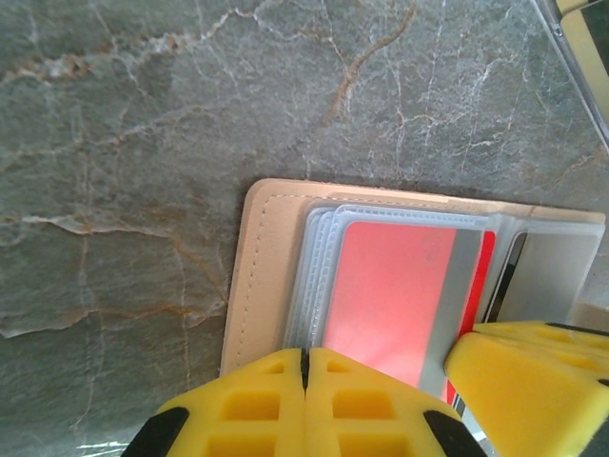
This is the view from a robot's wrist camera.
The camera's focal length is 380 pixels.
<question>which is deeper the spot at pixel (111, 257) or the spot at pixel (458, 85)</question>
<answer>spot at pixel (458, 85)</answer>
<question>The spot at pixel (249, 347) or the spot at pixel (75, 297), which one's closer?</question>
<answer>spot at pixel (75, 297)</answer>
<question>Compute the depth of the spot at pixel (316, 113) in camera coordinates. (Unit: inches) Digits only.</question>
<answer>3.2</answer>
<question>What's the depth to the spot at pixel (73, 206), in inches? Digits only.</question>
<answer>2.6</answer>
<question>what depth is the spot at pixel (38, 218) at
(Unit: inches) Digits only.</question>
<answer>2.5</answer>
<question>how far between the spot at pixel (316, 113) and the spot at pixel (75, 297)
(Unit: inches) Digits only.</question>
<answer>2.4</answer>
